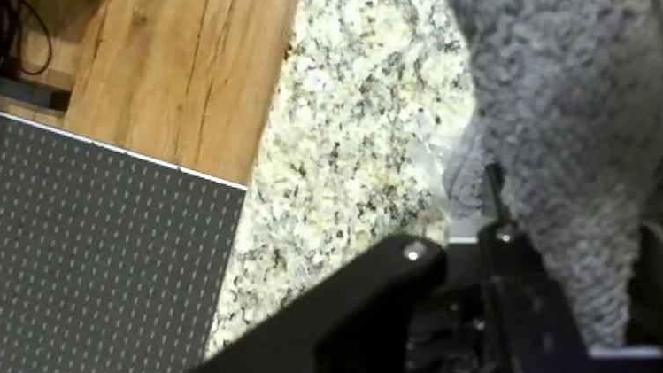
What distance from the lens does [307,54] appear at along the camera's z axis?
13.56 inches

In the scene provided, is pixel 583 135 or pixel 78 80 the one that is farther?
pixel 78 80

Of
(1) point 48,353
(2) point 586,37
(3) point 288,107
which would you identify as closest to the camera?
(2) point 586,37

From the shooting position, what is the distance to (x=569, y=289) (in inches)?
4.52

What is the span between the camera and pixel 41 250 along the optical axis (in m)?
1.420

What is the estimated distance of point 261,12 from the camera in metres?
1.249

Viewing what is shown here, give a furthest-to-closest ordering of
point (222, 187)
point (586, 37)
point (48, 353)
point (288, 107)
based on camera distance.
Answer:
1. point (48, 353)
2. point (222, 187)
3. point (288, 107)
4. point (586, 37)

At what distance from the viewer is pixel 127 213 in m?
1.361

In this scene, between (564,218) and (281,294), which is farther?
(281,294)

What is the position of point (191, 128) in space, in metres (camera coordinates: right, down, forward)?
(-0.267, -0.113, 1.305)

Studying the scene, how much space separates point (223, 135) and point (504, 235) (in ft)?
3.903

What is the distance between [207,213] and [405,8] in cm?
102.8

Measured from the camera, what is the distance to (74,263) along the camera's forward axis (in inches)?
55.18

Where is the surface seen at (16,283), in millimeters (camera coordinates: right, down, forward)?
(-635, 194, 1442)

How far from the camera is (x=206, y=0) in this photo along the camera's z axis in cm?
127.8

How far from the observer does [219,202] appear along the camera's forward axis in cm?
130.1

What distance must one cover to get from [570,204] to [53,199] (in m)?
1.424

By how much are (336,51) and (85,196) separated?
1157mm

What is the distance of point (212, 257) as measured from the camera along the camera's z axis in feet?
4.303

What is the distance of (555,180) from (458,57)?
22.4 centimetres

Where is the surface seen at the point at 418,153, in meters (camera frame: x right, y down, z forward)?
(0.045, -0.017, 0.333)

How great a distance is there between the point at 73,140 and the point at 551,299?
140.2 cm

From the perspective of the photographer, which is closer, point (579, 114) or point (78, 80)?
point (579, 114)
